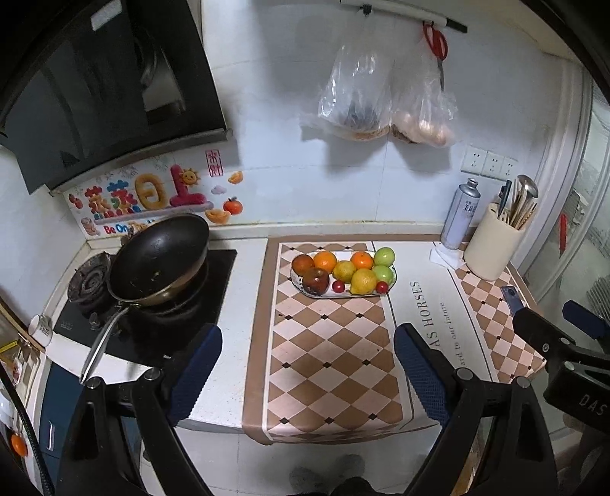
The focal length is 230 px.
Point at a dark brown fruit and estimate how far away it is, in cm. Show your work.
Location: (316, 279)
Edge pixels: (302, 277), (329, 284)
Size in the image = sqrt((329 - 302)^2 + (284 - 277)^2) = 28 px
Actual size: about 6.3 cm
Depth = focal length * actual size / size in the image = 230 * 6.3 / 28 = 51.8 cm
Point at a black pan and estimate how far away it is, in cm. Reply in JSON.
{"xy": [159, 260], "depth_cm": 58.1}
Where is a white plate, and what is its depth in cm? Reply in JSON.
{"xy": [335, 295], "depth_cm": 56.1}
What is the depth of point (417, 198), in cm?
66.4
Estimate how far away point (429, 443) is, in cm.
79.8
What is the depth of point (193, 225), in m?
0.58
